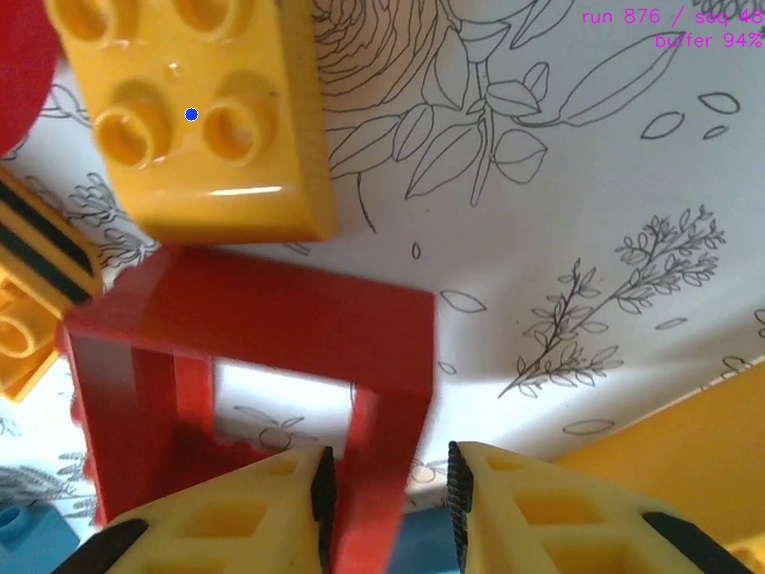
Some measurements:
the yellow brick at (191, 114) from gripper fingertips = 7.2 centimeters
